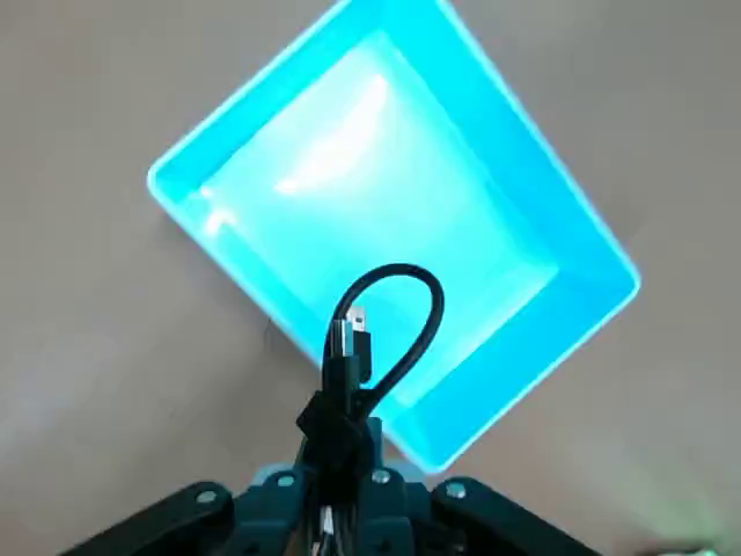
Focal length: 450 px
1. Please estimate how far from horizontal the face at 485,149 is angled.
~85°
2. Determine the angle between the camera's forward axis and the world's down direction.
~12°
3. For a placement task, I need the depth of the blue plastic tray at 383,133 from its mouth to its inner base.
~0.099 m
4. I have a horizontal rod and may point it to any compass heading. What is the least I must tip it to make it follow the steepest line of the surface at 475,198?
~3°
